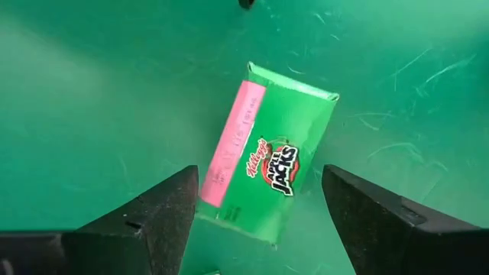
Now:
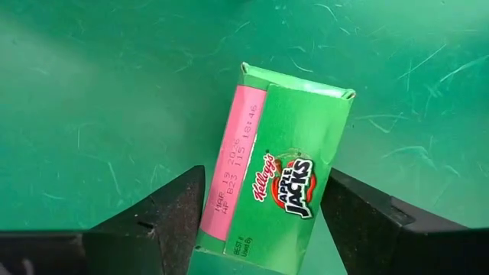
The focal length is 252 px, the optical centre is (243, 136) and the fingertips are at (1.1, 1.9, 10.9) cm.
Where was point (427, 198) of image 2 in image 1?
[418, 192]
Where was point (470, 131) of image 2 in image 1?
[456, 128]
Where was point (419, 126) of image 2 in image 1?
[407, 124]
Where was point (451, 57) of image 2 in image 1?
[436, 59]
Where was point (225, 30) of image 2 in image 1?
[226, 38]
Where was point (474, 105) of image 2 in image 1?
[459, 103]
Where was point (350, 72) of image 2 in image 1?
[340, 74]
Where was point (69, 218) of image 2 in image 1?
[83, 206]
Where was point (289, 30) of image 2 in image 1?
[284, 36]
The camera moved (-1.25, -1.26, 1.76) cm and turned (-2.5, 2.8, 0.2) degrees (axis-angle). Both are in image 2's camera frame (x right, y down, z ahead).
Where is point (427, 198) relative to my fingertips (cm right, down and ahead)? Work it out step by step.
In image 1: (418, 192)
Lens distortion: small
Corrected for the turn = (418, 192) rotated by (2.5, -2.8, -0.2) degrees = (399, 178)
Disparity in x = 399 - 427 = -28 px
Pixels from centre = 399 - 243 = 156 px
Depth = (focal length * move right - pixels from centre * move ahead) / disparity = (252 * (-1.25) - 156 * 1.76) / (-28) = (-315 - 274.56) / (-28) = -589.56 / (-28) = 21.1 cm
Right of the camera ~ 15.6 cm
Down from the camera ~ 5.3 cm
From the fingertips = (right, down, depth) - fingertips = (15.6, 5.3, 21.1) - (1.1, 1.9, 10.9) = (14.5, 3.4, 10.2) cm
Would the fingertips close on that exact spot? no
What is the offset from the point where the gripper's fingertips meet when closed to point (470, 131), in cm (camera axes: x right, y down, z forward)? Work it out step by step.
In image 1: (456, 128)
Lens distortion: small
Corrected for the turn = (456, 128) rotated by (2.5, -2.8, -0.2) degrees = (436, 117)
Disparity in x = 436 - 470 = -34 px
Pixels from centre = 436 - 243 = 193 px
Depth = (focal length * move right - pixels from centre * move ahead) / disparity = (252 * (-1.25) - 193 * 1.76) / (-34) = (-315 - 339.68) / (-34) = -654.68 / (-34) = 19.3 cm
Right of the camera ~ 17.6 cm
Down from the camera ~ -0.4 cm
From the fingertips = (right, down, depth) - fingertips = (17.6, -0.4, 19.3) - (1.1, 1.9, 10.9) = (16.5, -2.3, 8.4) cm
Would the fingertips close on that exact spot? no
